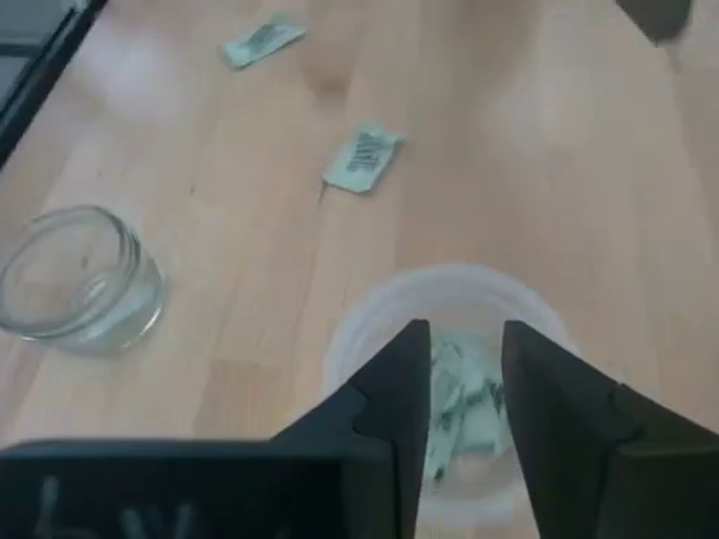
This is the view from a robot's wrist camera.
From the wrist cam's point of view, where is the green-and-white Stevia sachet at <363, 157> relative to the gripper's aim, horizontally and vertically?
Lining the jaws up with the green-and-white Stevia sachet at <363, 157> requires a translation of 47 millimeters left and 14 millimeters up.
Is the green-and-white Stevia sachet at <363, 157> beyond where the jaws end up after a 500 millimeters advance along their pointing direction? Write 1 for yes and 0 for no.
0
